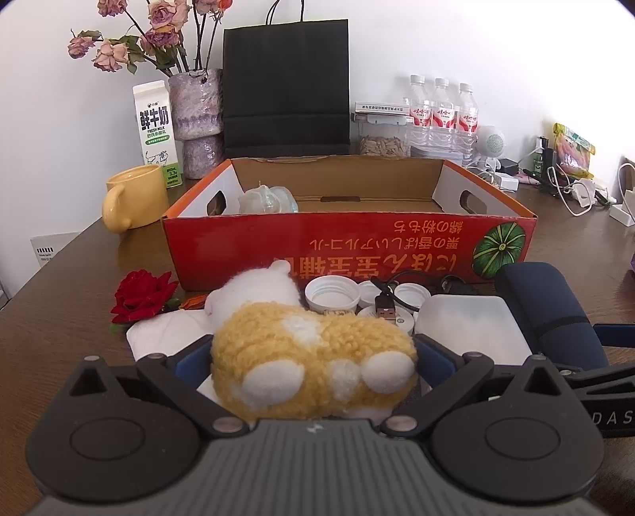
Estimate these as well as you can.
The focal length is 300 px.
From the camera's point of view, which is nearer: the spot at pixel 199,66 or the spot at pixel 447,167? spot at pixel 447,167
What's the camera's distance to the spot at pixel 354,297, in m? 0.22
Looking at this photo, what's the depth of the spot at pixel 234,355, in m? 0.11
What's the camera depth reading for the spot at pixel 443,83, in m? 0.54
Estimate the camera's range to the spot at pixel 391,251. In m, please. 0.23
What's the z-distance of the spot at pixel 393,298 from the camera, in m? 0.21
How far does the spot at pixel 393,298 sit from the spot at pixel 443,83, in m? 0.60
